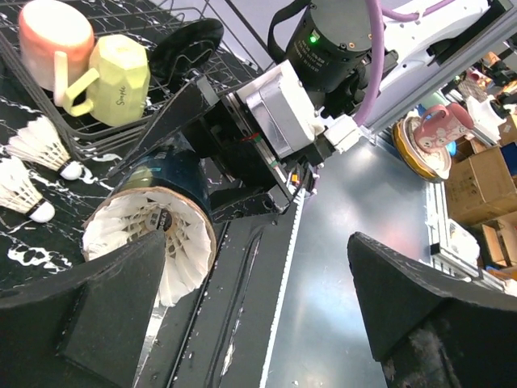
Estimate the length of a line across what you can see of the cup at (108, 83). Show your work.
Actual span ~ 12.7 cm
Edge pixels: (99, 121), (121, 35)
Span in pixels = sqrt((121 - 99)**2 + (121 - 35)**2) = 89 px
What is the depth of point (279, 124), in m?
0.180
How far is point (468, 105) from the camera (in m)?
1.255
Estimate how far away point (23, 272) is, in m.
0.370
